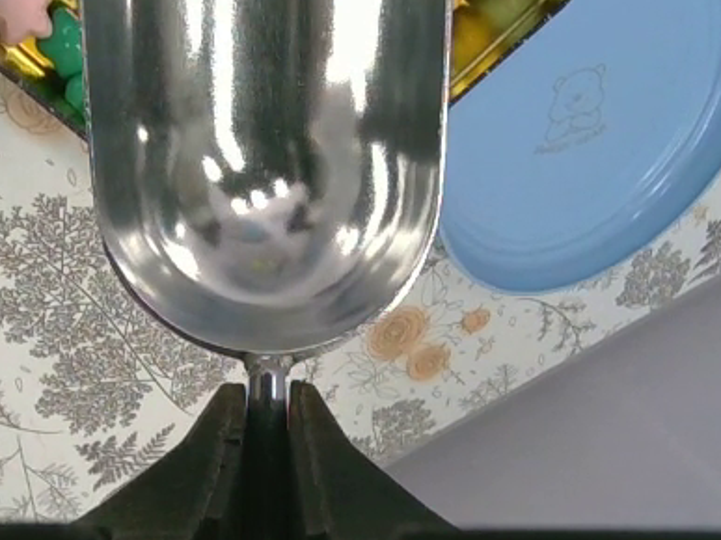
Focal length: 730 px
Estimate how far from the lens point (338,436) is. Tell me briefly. Roughly 11 centimeters from the viewpoint.
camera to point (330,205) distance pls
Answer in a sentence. Point (330,205) sits about 14 centimeters away.
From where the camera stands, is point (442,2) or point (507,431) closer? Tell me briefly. point (442,2)
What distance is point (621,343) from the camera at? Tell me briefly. Roughly 56 centimeters from the viewpoint.
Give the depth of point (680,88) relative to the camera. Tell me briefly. Looks like 41 centimeters.
